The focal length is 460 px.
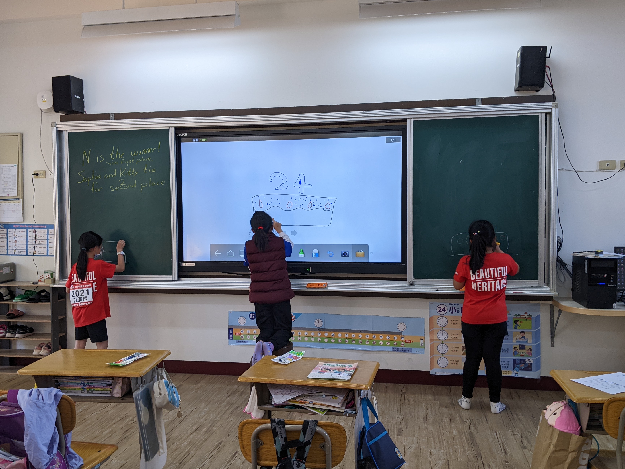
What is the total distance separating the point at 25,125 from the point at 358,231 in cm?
350

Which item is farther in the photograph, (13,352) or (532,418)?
(13,352)

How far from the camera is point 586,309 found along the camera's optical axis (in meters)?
3.47

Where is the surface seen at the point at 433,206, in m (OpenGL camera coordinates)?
(1.02, 0.24, -3.91)

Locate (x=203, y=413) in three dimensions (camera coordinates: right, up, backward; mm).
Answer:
(-826, -1360, -3555)

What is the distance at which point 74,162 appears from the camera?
4.48m

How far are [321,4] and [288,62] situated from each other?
0.57 m

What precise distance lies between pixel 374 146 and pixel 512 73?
1280 millimetres

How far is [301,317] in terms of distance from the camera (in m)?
4.23

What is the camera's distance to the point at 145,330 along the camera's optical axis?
4502 mm

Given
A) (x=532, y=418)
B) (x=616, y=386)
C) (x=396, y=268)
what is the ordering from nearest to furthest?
(x=616, y=386) < (x=532, y=418) < (x=396, y=268)

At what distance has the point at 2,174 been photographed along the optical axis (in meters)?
4.70

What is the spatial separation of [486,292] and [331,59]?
235 centimetres

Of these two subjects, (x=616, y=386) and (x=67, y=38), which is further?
(x=67, y=38)

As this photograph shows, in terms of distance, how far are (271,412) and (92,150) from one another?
10.2ft

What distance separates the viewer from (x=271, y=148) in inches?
164

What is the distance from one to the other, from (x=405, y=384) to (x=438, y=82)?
2.63m

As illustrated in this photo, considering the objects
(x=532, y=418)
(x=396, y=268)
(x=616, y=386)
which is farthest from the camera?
(x=396, y=268)

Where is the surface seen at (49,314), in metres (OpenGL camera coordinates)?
(-2.67, -0.81, -4.74)

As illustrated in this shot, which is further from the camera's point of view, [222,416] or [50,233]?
[50,233]

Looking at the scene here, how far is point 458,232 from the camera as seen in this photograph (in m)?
3.90

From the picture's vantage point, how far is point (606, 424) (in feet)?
6.17

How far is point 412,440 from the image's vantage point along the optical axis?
310 centimetres
